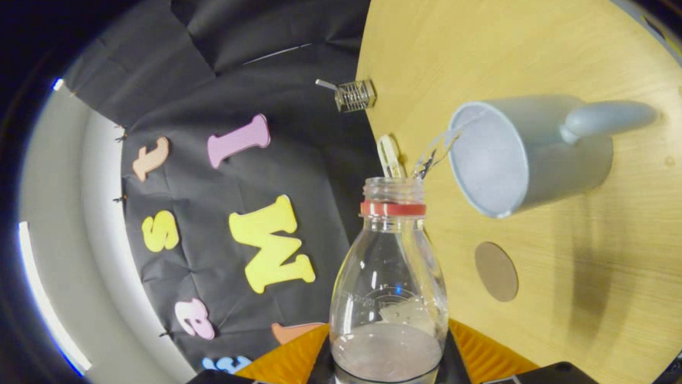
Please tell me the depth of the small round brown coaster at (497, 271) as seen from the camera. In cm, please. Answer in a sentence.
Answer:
The small round brown coaster at (497, 271) appears at a camera distance of 29.7 centimeters.
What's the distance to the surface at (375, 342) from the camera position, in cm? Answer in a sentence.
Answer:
In this image, the depth of the surface at (375, 342) is roughly 8.7 centimeters.
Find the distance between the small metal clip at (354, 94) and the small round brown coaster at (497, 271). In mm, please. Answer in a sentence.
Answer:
The straight-line distance between the small metal clip at (354, 94) and the small round brown coaster at (497, 271) is 592 millimeters.
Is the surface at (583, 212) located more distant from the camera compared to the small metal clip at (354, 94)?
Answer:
no
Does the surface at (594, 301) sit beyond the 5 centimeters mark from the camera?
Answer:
yes
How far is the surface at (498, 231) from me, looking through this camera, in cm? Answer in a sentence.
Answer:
The z-distance from the camera to the surface at (498, 231) is 27.6 centimeters.
